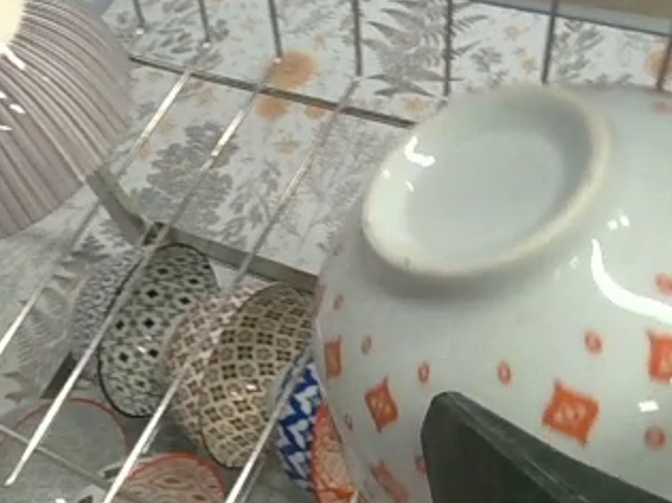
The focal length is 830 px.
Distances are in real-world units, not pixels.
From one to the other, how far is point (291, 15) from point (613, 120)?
65.5 cm

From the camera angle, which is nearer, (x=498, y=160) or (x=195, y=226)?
(x=498, y=160)

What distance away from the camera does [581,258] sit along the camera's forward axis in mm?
159

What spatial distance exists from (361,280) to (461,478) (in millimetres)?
59

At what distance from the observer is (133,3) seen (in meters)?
0.82

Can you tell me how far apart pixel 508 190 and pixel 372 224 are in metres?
0.03

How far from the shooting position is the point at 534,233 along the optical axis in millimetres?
159

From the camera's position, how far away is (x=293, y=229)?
0.66 metres

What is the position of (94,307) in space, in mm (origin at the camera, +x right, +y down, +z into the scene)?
(-144, 34, 482)

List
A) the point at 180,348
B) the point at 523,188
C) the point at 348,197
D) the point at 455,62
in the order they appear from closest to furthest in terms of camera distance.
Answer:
the point at 523,188
the point at 180,348
the point at 348,197
the point at 455,62

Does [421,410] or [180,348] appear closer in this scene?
[421,410]

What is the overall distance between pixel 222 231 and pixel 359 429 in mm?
501

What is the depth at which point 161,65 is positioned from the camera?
2.472 feet

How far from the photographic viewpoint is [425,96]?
0.71 metres

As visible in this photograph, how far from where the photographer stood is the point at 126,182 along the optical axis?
70.9cm

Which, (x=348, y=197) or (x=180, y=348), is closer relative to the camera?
(x=180, y=348)

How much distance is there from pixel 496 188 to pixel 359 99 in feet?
1.84

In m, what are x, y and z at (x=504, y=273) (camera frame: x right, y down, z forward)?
(0.031, 0.004, 0.159)

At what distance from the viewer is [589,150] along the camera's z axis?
0.16 m

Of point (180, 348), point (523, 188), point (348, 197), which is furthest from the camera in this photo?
point (348, 197)

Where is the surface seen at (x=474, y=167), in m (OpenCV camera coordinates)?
(0.028, -0.017, 0.179)

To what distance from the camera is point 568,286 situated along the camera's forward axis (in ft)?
0.52
